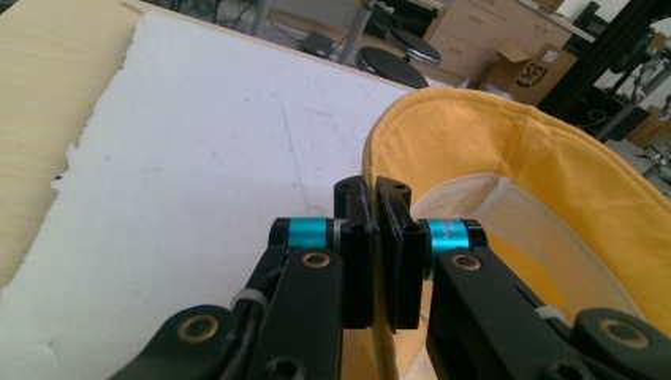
Report the depth value at the point at (521, 37).

Approx. 3133 millimetres

Report the depth value at the point at (211, 260).

Approx. 181 millimetres

Report the depth value at the point at (494, 53).

Approx. 3176 millimetres

Report the depth value at the point at (3, 138).

Approx. 201 millimetres

Report the depth value at the point at (557, 94).

Approx. 1393 millimetres

Report the depth value at the point at (220, 43).

Approx. 372 millimetres

Calculate the distance from the point at (211, 260) to the point at (220, 43).

Approx. 281 millimetres

From where this photo was taken, how far away is the point at (225, 192)?

Approx. 218 millimetres

